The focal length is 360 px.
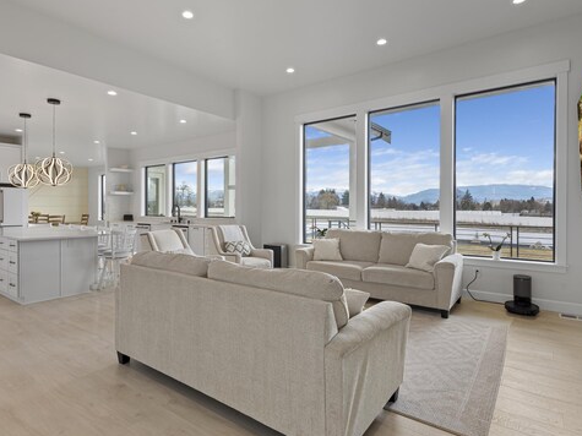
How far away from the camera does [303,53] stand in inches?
196

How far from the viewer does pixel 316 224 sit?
21.4 feet

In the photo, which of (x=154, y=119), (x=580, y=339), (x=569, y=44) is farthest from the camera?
(x=154, y=119)

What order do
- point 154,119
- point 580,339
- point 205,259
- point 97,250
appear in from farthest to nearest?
point 154,119 > point 97,250 > point 580,339 > point 205,259

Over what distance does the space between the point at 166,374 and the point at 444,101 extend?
4.81 metres

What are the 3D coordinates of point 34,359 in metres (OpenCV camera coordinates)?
(-2.06, 1.13, 2.74)

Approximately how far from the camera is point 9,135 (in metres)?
7.41

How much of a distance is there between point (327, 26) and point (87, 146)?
24.4 feet

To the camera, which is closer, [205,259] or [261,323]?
[261,323]

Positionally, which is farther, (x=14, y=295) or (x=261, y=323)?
(x=14, y=295)

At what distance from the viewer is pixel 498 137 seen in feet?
16.0

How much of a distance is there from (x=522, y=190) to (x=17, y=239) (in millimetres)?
6332

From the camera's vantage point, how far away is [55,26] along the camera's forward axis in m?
3.83

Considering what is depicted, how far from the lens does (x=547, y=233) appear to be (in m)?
4.61

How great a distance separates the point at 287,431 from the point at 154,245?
11.3 feet

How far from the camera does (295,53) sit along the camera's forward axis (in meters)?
4.96

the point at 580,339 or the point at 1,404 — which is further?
the point at 580,339

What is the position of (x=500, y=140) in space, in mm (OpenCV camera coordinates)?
(2711, -1023, 4870)

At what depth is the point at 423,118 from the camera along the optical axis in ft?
17.8

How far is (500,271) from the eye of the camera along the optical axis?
4778mm

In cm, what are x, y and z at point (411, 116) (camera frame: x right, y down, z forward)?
(180, -154, 555)

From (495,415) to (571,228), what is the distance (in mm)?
3048

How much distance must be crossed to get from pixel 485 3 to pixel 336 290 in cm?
390
